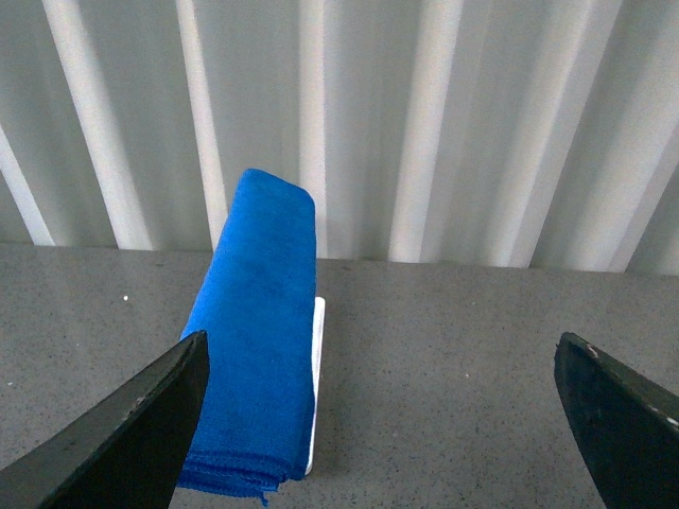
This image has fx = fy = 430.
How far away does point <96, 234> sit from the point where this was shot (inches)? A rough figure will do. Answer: About 28 in from the camera.
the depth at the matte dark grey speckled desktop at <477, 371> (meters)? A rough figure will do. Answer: Looks like 0.48 m.
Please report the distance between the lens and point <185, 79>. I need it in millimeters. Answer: Approximately 561 mm.
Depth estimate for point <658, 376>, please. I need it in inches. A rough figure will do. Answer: Estimated at 19 in.
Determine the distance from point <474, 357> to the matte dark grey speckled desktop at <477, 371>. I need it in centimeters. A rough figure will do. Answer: I'd say 2 cm.
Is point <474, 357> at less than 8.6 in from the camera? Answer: no
